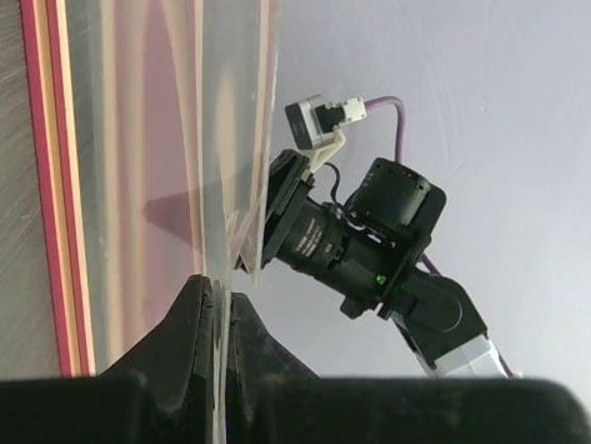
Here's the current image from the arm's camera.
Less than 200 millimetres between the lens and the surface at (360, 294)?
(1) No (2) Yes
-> 1
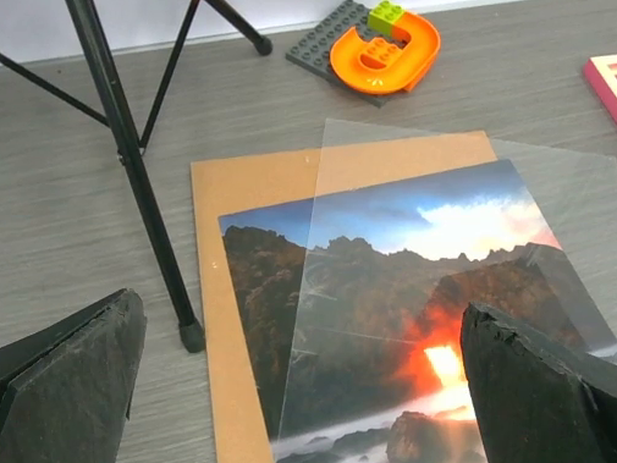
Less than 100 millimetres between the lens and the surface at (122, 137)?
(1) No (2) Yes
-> 1
